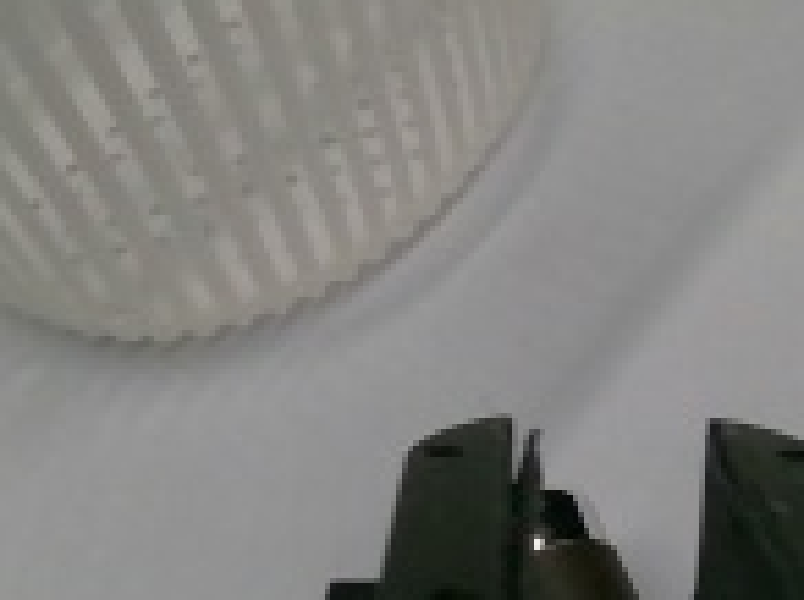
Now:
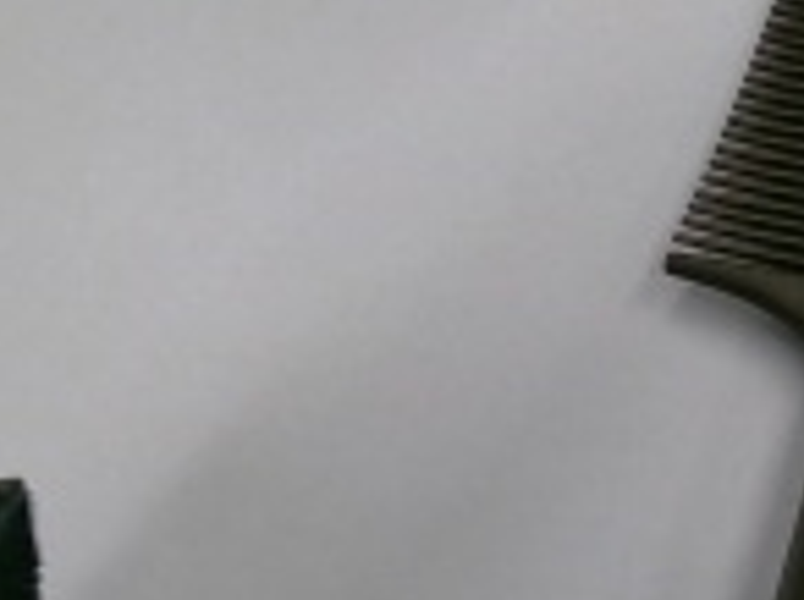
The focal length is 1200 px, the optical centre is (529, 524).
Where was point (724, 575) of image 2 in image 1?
out of view
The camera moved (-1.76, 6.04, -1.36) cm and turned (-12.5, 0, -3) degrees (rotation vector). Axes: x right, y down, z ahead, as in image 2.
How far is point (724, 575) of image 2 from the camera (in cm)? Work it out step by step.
Match in image 1: out of view, so can't triangulate
Estimated depth ~ 15.4 cm
